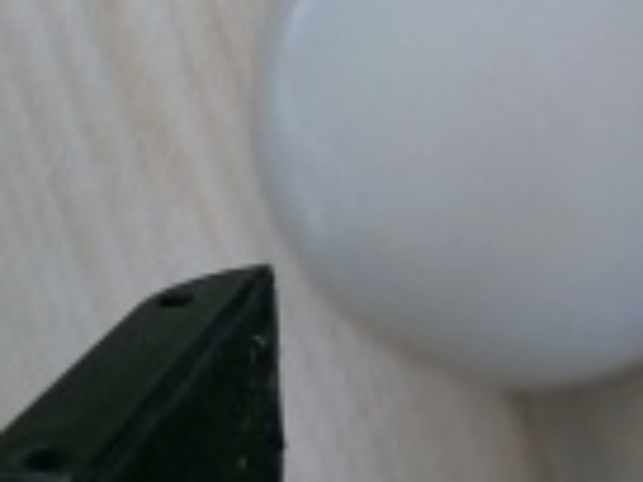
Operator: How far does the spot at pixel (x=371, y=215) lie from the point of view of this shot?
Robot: 12.0cm
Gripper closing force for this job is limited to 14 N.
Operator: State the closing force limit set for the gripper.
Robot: The gripper's closing force limit is 14 N.
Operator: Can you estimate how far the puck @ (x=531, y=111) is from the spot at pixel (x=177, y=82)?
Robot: 6.2cm
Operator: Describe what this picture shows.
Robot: A blurry close-up shows a smooth, rounded, pale grey-white object on a light wood-grain surface, with a dark gripper finger at the lower left.
